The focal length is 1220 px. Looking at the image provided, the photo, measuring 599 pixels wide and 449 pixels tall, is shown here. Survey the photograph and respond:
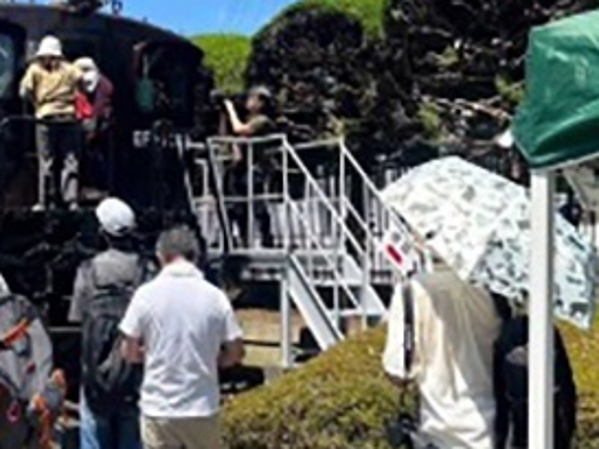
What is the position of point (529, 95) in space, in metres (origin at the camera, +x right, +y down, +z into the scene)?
(0.68, -0.39, 3.65)

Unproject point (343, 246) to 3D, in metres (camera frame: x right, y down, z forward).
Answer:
(0.38, 0.19, 10.67)

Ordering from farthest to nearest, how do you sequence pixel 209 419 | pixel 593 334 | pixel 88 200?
1. pixel 88 200
2. pixel 593 334
3. pixel 209 419

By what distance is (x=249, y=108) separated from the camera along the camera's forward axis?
12986mm

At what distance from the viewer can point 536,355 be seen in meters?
3.74

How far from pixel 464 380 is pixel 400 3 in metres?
11.8

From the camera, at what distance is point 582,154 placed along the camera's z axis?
3438 millimetres

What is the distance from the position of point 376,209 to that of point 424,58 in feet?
11.4

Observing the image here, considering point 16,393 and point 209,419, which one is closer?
point 16,393

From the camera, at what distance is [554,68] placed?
3558mm

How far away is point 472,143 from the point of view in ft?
45.6

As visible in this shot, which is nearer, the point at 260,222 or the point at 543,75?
the point at 543,75

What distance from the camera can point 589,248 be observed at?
15.1ft

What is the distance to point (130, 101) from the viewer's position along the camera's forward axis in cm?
1172

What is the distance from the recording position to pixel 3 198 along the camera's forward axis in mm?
10338

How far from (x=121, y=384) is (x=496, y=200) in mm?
2242

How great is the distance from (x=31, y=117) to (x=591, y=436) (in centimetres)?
613

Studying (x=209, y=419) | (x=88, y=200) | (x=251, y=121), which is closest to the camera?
(x=209, y=419)

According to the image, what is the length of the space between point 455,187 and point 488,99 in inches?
444

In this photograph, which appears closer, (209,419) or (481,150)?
(209,419)

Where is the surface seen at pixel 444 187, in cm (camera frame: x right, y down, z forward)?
(52, -14, 446)

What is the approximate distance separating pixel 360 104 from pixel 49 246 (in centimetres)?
769

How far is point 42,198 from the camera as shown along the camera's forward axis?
10128 mm
